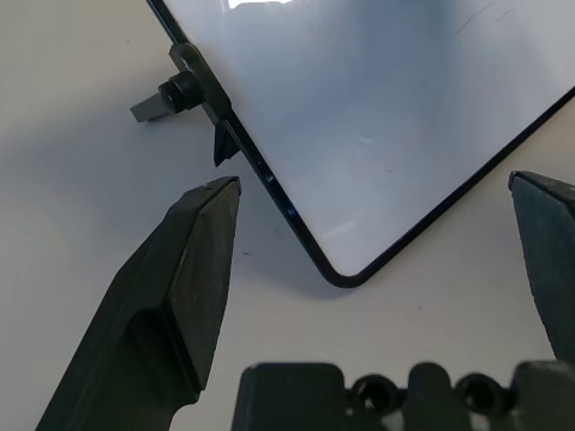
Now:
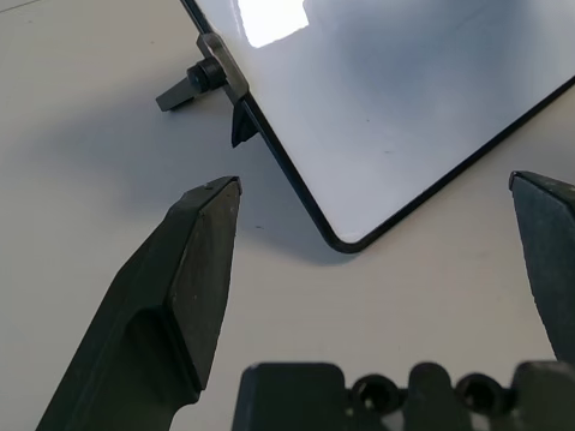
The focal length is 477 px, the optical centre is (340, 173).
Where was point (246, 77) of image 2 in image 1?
[227, 93]
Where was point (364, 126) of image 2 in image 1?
[363, 143]
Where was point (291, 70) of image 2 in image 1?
[279, 82]
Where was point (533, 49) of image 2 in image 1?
[545, 48]
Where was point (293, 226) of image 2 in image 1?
[285, 252]
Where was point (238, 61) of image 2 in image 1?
[217, 75]
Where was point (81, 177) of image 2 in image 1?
[48, 200]
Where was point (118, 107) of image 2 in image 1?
[90, 119]
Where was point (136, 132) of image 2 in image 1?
[110, 148]
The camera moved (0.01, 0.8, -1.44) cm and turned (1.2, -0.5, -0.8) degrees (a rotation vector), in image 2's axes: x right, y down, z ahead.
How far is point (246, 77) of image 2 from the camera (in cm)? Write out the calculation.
Match in image 1: (227, 93)
Lens distortion: small
With the camera's turn undone = (227, 93) rotated by (-1.2, 0.5, 0.8) degrees = (233, 102)
Shift in y = 102 − 77 = 25 px
Pixels from centre = 102 − 173 = -71 px
Depth = (focal length × move down − pixels from centre × move ahead) ÷ shift = (477 × 0.8 − (-71) × (-1.44)) ÷ 25 = (381.6 − 102.24) ÷ 25 = 279.36 ÷ 25 = 11.2 cm
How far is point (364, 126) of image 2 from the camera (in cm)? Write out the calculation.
Match in image 1: (363, 143)
Lens distortion: small
With the camera's turn undone = (363, 143) rotated by (-1.2, 0.5, 0.8) degrees = (367, 153)
Shift in y = 153 − 126 = 27 px
Pixels from centre = 153 − 173 = -20 px
Depth = (focal length × move down − pixels from centre × move ahead) ÷ shift = (477 × 0.8 − (-20) × (-1.44)) ÷ 27 = (381.6 − 28.8) ÷ 27 = 352.8 ÷ 27 = 13.1 cm
